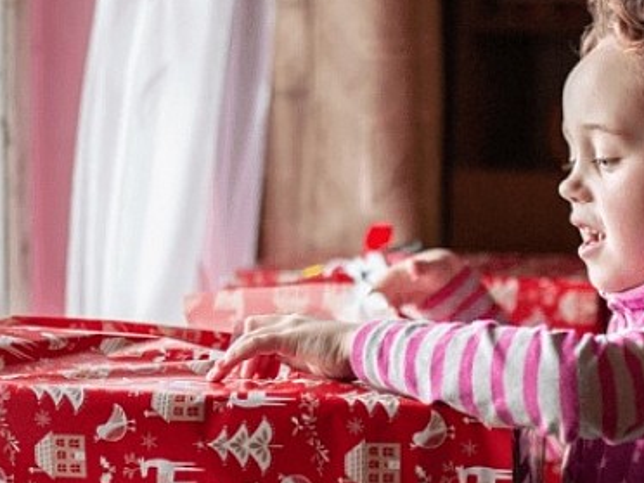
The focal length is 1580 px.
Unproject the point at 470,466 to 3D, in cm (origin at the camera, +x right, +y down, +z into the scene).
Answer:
(8, 13, 89)

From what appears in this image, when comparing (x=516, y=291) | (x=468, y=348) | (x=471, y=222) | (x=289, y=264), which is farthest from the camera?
(x=471, y=222)

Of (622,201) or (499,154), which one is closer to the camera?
(622,201)

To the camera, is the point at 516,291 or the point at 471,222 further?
the point at 471,222

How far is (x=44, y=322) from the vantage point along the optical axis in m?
1.11

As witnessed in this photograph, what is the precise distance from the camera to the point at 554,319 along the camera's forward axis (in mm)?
1673

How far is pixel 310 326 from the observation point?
98 cm

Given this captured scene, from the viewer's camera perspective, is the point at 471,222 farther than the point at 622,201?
Yes

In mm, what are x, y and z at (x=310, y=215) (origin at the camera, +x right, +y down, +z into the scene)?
(-16, -37, 2247)

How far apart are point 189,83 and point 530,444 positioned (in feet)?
3.16

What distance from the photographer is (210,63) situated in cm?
189

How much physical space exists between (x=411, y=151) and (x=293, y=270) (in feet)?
1.44

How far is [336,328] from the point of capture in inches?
38.2

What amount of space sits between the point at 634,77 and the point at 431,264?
34 cm

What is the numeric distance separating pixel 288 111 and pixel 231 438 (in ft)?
4.51

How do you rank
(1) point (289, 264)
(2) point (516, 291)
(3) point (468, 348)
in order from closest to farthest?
1. (3) point (468, 348)
2. (2) point (516, 291)
3. (1) point (289, 264)

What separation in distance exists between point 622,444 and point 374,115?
124cm

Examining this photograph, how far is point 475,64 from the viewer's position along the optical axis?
2770mm

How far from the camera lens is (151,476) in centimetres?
92

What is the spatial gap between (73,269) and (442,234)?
1.06 metres

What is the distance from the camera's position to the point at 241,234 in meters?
2.08

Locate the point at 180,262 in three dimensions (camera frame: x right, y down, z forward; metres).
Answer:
(-0.16, 0.02, 1.85)

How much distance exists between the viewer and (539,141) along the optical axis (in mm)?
2983
